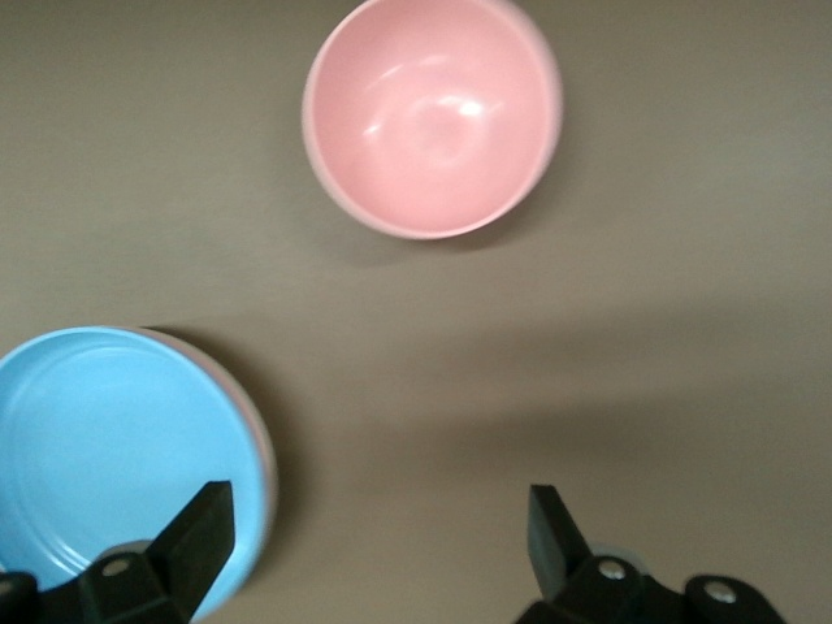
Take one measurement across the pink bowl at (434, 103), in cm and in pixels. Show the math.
True size ≈ 13.9 cm
Edge pixels: (303, 119), (560, 119)
Size in pixels = 560 - 303 = 257 px
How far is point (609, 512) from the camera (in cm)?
33.5
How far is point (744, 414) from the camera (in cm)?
32.4
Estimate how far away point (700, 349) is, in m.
0.32
